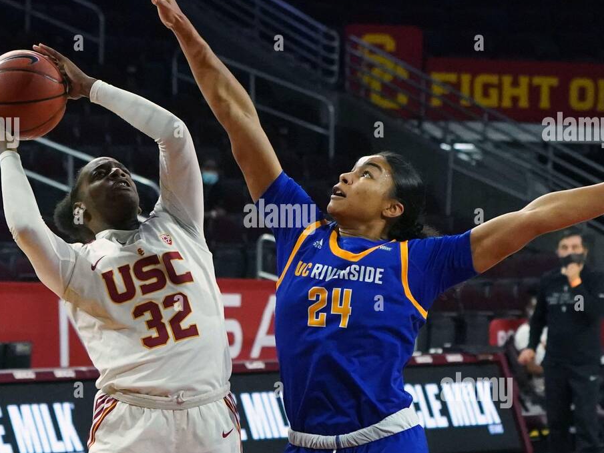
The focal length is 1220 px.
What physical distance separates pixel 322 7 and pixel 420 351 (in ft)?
24.1

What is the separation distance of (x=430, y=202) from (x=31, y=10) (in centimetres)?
545

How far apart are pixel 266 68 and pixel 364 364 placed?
504 inches

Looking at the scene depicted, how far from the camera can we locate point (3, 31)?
14442 mm

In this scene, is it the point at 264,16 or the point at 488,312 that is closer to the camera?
the point at 488,312

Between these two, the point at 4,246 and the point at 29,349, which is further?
the point at 4,246

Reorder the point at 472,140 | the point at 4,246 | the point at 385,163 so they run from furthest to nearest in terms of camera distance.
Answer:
1. the point at 472,140
2. the point at 4,246
3. the point at 385,163

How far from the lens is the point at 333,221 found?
12.8 ft

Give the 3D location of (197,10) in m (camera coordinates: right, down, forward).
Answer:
(-1.38, -2.86, 16.09)

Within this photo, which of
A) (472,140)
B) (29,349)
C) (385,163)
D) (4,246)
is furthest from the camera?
(472,140)

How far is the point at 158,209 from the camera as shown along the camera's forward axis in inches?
168

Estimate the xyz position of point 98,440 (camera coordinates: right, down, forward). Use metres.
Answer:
(-0.66, 0.69, 3.89)

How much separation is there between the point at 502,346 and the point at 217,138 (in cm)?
498

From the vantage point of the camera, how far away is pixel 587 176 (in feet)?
47.3

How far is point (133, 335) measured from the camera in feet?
13.1

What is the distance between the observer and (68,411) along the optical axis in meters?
7.21

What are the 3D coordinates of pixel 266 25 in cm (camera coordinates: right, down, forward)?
(-50, -285, 1731)

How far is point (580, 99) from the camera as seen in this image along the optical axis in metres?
17.1

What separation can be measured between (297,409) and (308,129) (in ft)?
39.2

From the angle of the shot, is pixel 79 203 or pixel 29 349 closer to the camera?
pixel 79 203

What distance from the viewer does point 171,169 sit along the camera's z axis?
164 inches

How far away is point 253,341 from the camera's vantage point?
9.28 metres

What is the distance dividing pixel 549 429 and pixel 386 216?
5248mm
